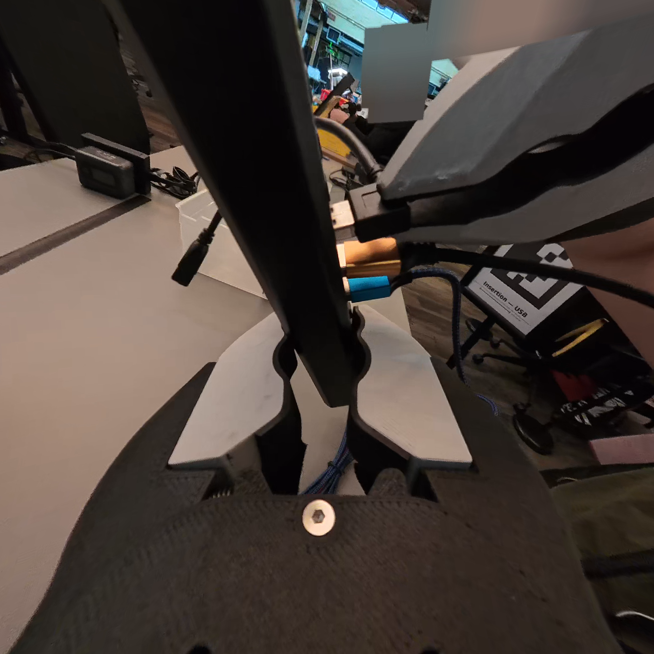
> Any idea how far the black plug at pixel (x=380, y=216) is from the black hub at pixel (x=262, y=170)? I need it in m.
0.036
> Any idea how far the point at (x=596, y=409) is from the worktop at pixel (x=88, y=318)? I need it in m.
2.366
> Any idea how far the point at (x=538, y=299) is from the point at (x=144, y=386)? I need it in m.
0.806
> Any idea how far the point at (x=309, y=457) is from the point at (x=24, y=64)? I need it in m.
0.927
> Any idea how far the point at (x=141, y=232) is from the point at (x=587, y=362)? I need it in m.
2.092
> From where this photo was taken, how far away is the black hub at pixel (x=262, y=170)? I need it in m.
0.052
> depth check: the worktop at pixel (x=88, y=318) vs the point at (x=538, y=299), which is farther
point at (x=538, y=299)
